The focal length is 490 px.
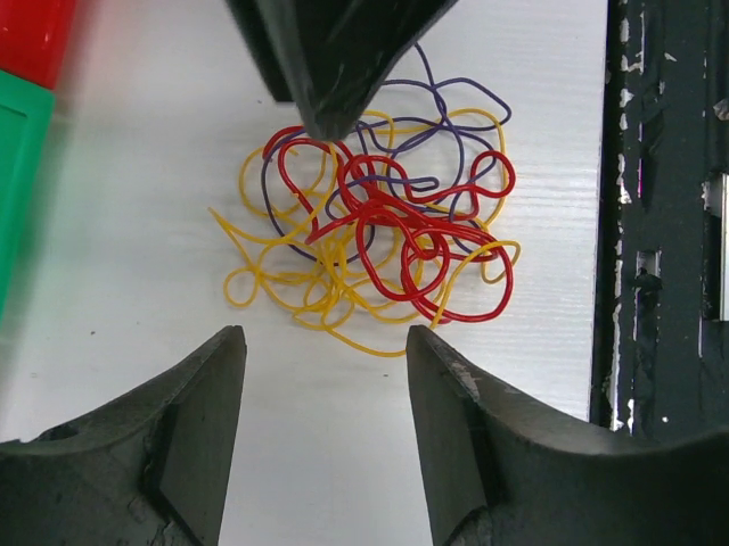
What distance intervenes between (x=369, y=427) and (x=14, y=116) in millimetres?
223

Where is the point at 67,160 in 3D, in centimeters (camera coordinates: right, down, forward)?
(-15.9, -6.0, 25.2)

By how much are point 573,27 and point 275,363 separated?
225mm

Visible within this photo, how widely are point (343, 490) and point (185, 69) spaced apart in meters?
0.231

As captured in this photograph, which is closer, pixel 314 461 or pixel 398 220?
pixel 398 220

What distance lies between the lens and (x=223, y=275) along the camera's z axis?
0.247 metres

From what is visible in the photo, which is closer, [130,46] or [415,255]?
[415,255]

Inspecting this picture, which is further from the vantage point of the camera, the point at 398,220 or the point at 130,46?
the point at 130,46

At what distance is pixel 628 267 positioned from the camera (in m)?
0.244

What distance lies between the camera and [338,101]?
0.116 m

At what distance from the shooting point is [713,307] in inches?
9.53

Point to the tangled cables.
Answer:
[375, 233]

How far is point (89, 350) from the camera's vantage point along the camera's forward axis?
0.807 feet

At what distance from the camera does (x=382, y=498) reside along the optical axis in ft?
0.786

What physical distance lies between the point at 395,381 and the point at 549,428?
170 mm

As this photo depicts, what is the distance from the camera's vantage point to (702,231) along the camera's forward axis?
0.802 ft

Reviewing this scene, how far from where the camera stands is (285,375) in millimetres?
244

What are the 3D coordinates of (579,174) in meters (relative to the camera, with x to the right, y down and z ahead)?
(0.105, -0.048, 0.248)
